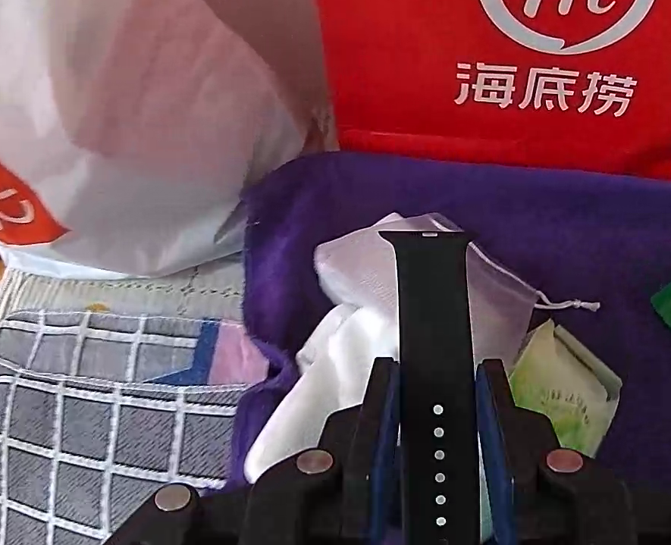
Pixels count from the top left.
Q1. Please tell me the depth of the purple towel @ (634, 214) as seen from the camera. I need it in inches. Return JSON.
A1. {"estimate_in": 9.5}

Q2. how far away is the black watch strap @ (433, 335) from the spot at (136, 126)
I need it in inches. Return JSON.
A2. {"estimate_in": 5.6}

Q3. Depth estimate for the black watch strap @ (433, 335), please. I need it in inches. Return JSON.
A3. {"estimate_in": 5.0}

